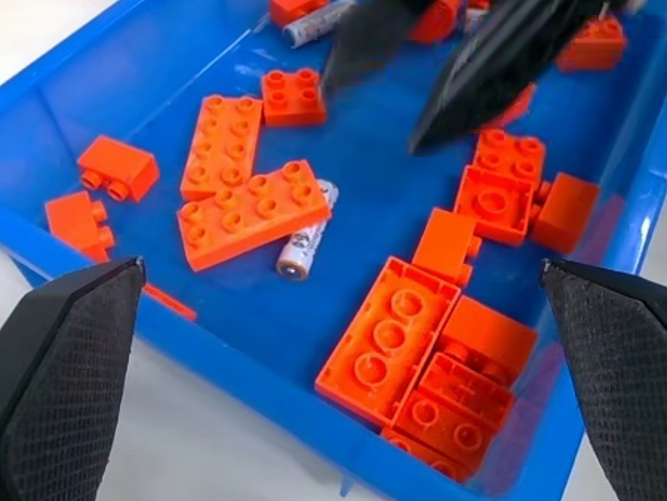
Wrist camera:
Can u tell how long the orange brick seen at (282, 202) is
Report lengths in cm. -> It comes to about 5.7 cm.
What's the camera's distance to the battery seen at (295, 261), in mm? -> Close to 226 mm.
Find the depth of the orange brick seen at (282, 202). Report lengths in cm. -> Somewhere near 23.4 cm.
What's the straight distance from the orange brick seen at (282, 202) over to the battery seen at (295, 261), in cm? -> Somewhere around 2.5 cm.
